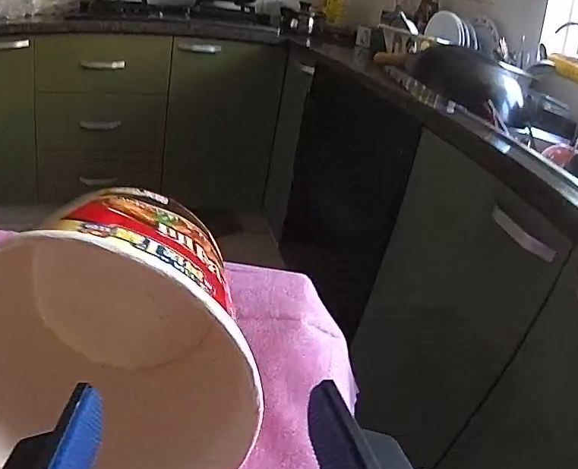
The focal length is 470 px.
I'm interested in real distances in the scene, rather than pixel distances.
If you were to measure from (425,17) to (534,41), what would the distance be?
1.564 feet

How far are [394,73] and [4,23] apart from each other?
121.5 cm

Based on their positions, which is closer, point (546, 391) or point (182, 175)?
point (546, 391)

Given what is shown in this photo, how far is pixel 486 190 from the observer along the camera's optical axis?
26.63 inches

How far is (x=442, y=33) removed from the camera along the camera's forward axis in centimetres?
132.4

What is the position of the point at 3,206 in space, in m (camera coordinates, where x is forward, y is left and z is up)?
(1.473, 1.027, 0.123)

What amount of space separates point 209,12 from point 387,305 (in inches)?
49.53

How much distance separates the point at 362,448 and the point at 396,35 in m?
1.440

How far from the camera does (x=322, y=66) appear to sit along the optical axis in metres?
1.273

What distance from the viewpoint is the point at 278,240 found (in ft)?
5.328

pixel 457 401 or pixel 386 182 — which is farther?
pixel 386 182

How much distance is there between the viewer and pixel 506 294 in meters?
0.625

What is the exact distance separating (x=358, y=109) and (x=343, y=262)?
0.375 m

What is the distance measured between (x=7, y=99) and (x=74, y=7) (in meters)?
0.528

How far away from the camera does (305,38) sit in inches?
59.19

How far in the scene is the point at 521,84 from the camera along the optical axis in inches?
33.09

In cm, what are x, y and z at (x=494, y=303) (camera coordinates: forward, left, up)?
(64.6, -31.1, -9.3)

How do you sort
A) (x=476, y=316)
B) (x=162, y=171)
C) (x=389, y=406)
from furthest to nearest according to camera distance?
1. (x=162, y=171)
2. (x=389, y=406)
3. (x=476, y=316)

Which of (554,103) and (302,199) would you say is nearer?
(554,103)

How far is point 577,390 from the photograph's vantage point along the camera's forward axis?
474mm

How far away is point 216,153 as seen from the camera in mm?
1617

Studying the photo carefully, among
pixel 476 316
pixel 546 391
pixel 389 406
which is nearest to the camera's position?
pixel 546 391

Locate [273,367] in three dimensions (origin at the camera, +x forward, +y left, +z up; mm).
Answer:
(237, 7, -69)
